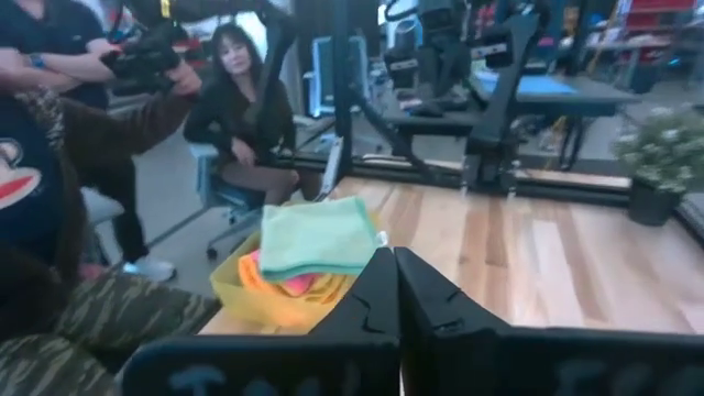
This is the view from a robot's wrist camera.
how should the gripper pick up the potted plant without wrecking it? Grip the dark pot gently rather than the leaves, and keep it upright as you lift.
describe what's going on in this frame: A dark gripper points out over a wooden tabletop with folded cloths in a yellowish container at its edge and a potted plant off to the right. On the left, a woman with dark hair sits in an office chair, near other people who are only partly in view. Behind the table there's robot hardware and what looks like a busy lab or workshop.
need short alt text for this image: Wrist-camera view of a robot gripper over a wooden table with a container of folded cloths, with people and lab equipment around it.
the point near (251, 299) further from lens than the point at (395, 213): Nope.
